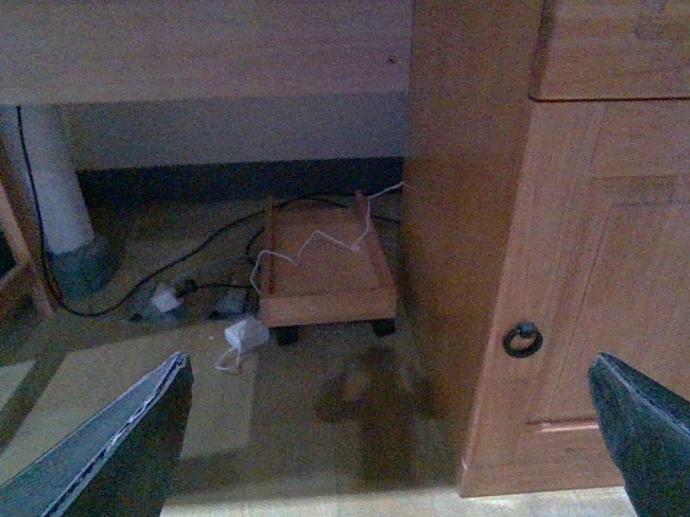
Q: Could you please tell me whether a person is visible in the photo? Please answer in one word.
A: No
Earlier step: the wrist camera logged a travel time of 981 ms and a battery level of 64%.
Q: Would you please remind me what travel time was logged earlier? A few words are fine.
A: 981 ms
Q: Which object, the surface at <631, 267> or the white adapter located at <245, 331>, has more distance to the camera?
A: The white adapter located at <245, 331>.
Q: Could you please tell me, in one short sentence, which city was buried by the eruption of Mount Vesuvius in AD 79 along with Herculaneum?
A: Pompeii was buried along with Herculaneum.
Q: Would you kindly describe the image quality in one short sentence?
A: The image is dim and grainy, with a slightly soft look.
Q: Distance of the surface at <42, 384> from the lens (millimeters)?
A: 847 millimeters.
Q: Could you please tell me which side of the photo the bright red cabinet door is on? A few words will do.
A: The right, but it's brown wood, not bright red.
